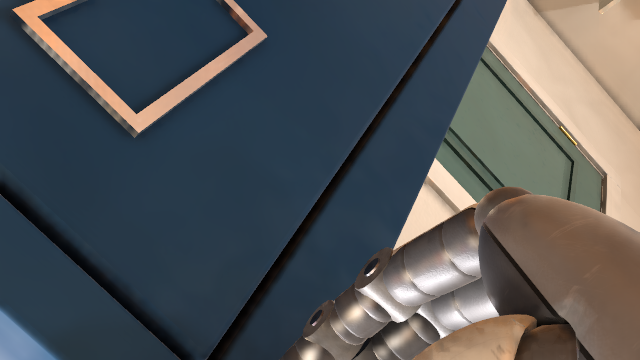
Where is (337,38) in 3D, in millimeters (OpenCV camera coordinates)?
(9, -72, 302)

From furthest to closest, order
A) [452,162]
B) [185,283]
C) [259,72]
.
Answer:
[452,162] > [259,72] > [185,283]

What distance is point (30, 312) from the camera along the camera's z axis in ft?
0.47

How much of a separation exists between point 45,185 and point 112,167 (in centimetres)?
2.1

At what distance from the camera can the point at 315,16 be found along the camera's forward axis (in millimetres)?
299

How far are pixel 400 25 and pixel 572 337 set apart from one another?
306mm

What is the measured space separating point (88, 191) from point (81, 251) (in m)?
0.02

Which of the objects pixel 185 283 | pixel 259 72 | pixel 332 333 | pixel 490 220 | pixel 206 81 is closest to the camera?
pixel 490 220

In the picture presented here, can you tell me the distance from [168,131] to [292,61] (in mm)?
85

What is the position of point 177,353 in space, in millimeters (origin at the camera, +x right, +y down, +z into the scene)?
(-41, 49, 169)

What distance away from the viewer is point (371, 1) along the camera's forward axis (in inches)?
13.70

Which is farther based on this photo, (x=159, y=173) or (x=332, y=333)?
(x=159, y=173)

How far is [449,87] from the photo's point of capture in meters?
0.36

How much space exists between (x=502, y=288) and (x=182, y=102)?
148 millimetres

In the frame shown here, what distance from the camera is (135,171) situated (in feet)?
0.60

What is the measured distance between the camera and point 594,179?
2329mm

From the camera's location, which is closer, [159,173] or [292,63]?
[159,173]

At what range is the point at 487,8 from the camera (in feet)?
1.57

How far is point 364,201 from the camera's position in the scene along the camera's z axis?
0.25 m

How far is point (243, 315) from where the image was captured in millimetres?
192

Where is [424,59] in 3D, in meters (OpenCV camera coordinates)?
(0.063, -0.072, 0.357)

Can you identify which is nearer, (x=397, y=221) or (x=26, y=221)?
(x=26, y=221)
